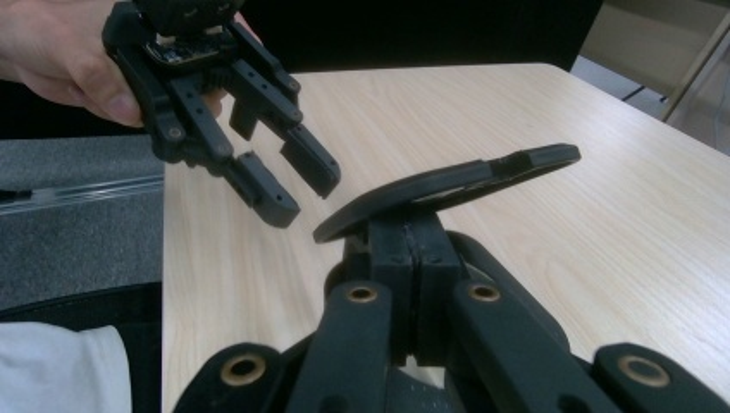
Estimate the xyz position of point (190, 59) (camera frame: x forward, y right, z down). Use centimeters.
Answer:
(19.4, -9.1, -7.7)

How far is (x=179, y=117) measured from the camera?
183 millimetres

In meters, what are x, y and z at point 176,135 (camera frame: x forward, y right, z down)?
(0.175, -0.088, -0.033)

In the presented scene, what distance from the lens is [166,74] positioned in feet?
0.62

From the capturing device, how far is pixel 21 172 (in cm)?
121.3

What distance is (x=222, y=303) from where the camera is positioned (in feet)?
0.73

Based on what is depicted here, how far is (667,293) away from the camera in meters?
0.27

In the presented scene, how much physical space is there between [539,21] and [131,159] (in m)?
1.41

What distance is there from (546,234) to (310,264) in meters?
0.19

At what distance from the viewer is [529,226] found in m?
0.31

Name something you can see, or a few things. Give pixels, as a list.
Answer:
- raised lid [448,188]

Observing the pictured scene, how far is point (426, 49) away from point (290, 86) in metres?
0.85

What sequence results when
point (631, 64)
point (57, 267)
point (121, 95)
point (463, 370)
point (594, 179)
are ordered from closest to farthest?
point (463, 370) < point (121, 95) < point (594, 179) < point (57, 267) < point (631, 64)

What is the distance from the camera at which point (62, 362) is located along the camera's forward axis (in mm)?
280

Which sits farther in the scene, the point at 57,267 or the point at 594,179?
the point at 57,267

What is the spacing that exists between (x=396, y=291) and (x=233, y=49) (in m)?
0.19

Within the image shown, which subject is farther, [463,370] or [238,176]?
[238,176]

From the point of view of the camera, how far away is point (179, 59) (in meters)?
0.19
